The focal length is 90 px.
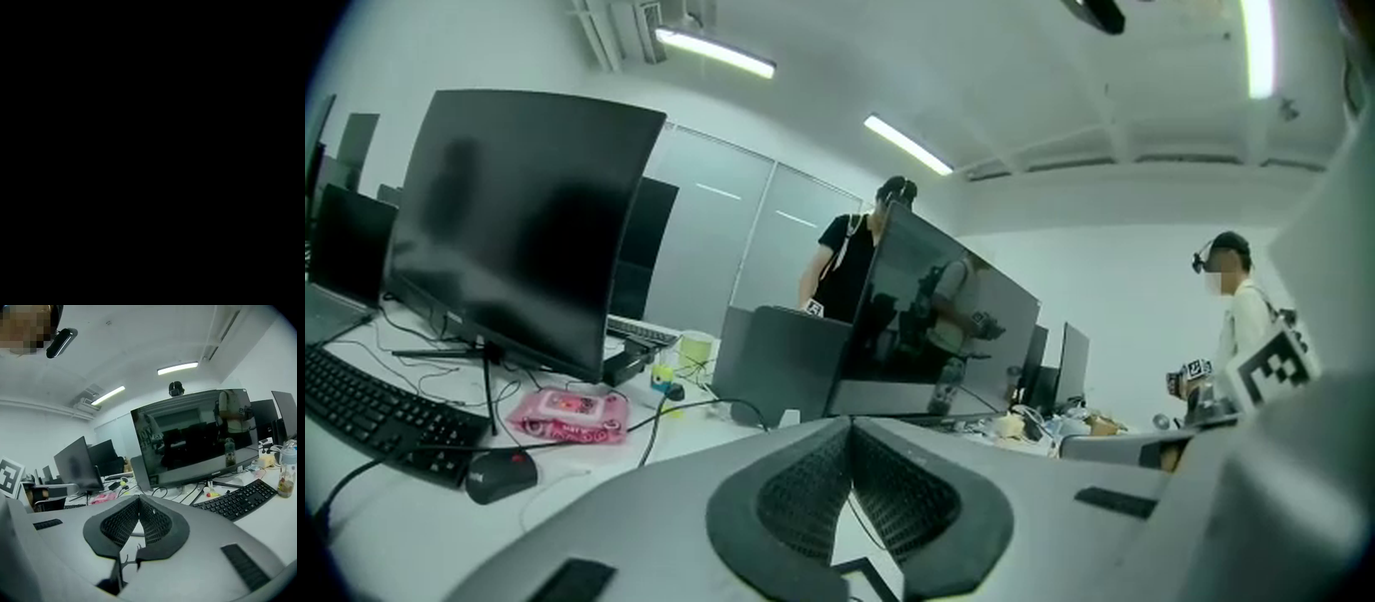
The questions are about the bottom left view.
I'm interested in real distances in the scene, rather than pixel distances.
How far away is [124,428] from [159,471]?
2.828 m

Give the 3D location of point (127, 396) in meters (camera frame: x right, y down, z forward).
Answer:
(-0.688, -2.025, 2.711)

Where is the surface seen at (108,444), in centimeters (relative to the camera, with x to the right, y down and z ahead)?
(-39.6, -9.1, 81.7)

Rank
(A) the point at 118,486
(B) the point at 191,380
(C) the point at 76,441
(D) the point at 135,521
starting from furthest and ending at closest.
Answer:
(B) the point at 191,380, (A) the point at 118,486, (C) the point at 76,441, (D) the point at 135,521

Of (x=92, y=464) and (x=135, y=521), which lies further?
(x=92, y=464)

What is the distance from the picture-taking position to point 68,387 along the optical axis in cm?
162.3

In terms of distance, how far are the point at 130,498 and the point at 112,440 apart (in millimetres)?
3252

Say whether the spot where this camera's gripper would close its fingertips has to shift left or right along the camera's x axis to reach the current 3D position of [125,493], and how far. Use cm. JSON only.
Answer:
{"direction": "left", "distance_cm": 14.5}

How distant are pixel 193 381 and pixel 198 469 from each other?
3.349 m

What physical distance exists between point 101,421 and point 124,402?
1169mm

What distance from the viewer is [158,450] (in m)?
0.360

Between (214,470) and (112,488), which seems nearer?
(214,470)

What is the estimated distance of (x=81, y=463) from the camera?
474 millimetres

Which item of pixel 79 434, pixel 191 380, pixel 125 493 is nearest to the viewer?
pixel 125 493

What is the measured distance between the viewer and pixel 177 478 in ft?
1.210

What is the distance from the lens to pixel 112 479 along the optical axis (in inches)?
39.75

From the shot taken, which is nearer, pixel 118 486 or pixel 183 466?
pixel 183 466

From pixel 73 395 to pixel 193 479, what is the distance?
3.816m

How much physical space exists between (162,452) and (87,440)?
3597mm

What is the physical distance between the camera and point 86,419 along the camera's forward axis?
298.6cm

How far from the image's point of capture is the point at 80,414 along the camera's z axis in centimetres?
239.8

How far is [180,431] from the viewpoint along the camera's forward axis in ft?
1.100

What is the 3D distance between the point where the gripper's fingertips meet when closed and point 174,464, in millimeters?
285

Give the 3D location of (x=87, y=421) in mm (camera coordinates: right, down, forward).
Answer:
(-2535, -1343, 3029)

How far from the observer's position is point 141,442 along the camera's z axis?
1.195ft

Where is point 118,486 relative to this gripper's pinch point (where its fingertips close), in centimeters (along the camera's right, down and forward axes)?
(-22.1, 22.2, 57.2)

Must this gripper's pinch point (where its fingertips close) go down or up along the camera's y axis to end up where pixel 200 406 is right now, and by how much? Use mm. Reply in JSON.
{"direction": "up", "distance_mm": 239}
